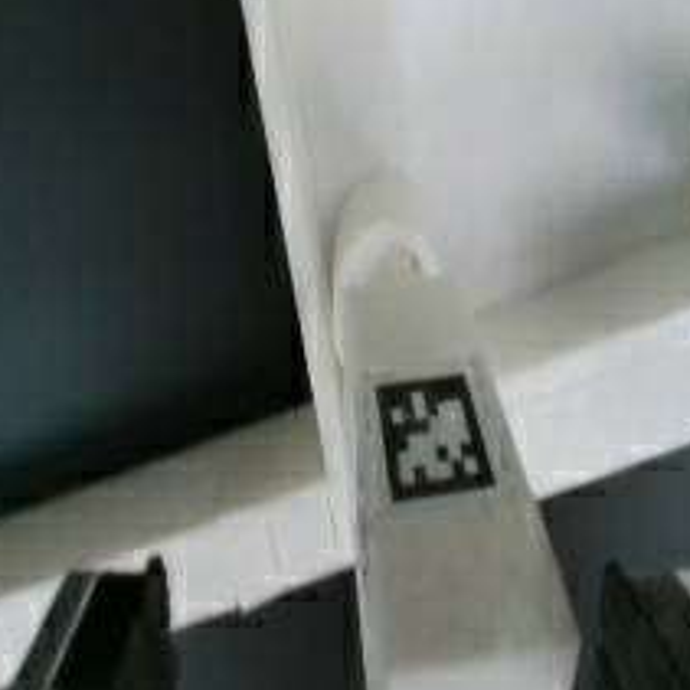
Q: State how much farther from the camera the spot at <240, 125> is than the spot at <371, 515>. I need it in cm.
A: The spot at <240, 125> is 7.0 centimetres farther back.
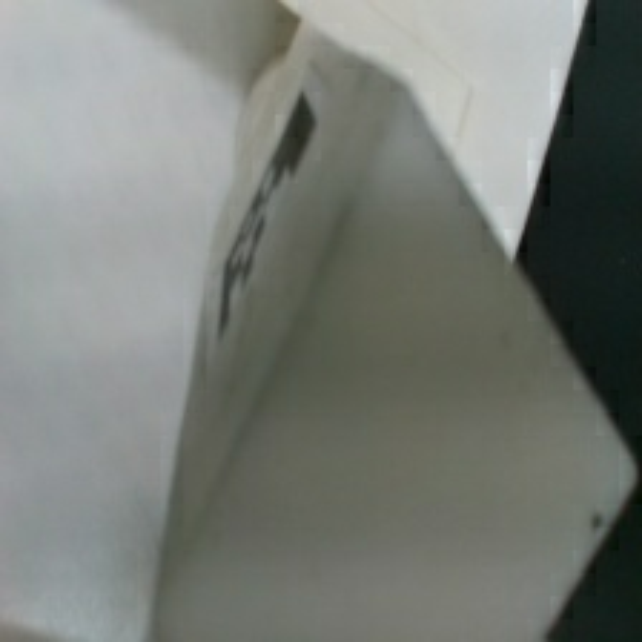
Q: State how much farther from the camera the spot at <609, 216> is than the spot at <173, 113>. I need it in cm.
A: The spot at <609, 216> is 2.8 centimetres farther back.
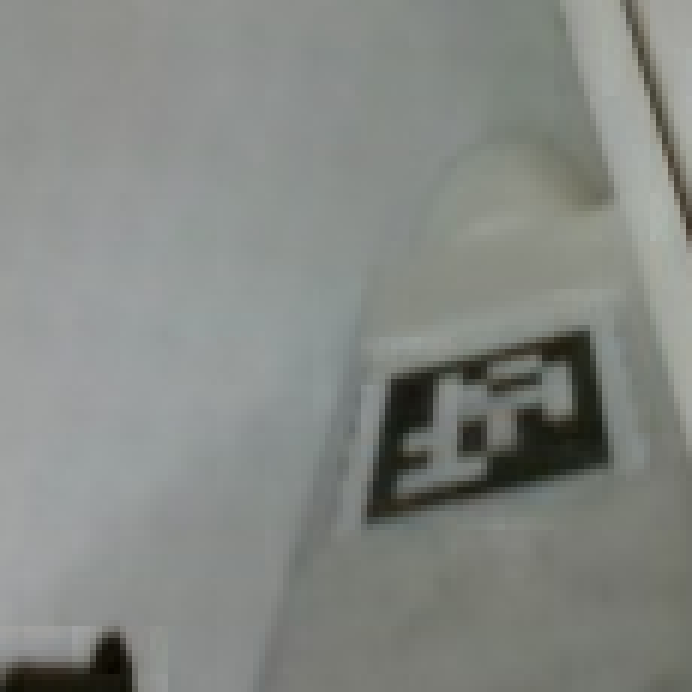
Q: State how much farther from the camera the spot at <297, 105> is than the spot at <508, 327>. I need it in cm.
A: The spot at <297, 105> is 4.2 centimetres farther back.
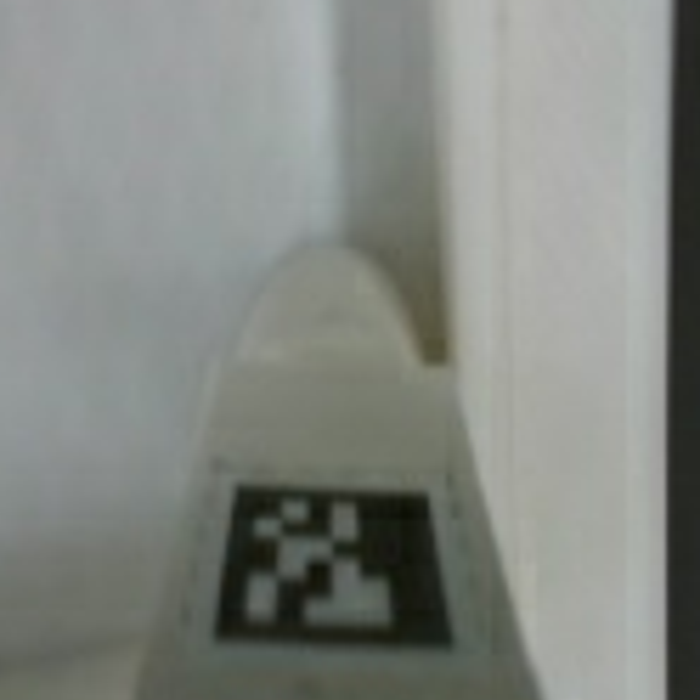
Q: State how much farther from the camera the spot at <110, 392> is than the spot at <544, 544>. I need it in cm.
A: The spot at <110, 392> is 2.1 centimetres farther back.
